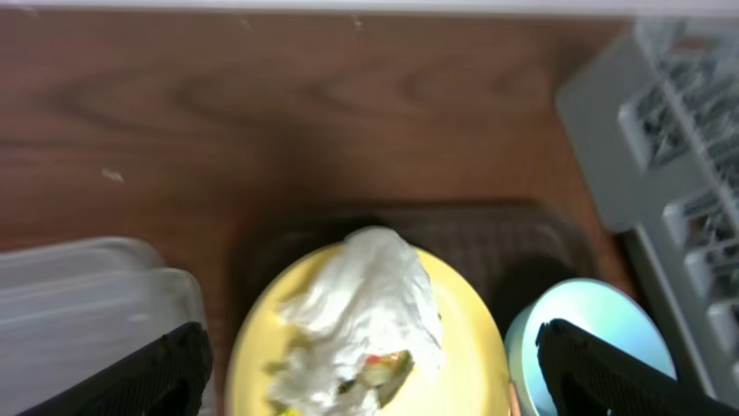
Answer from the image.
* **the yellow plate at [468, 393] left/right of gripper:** right
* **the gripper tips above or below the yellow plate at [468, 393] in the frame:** above
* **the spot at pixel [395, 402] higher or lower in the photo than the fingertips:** lower
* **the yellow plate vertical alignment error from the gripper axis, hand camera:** down: 6.5 inches
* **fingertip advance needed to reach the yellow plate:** 4.4 inches
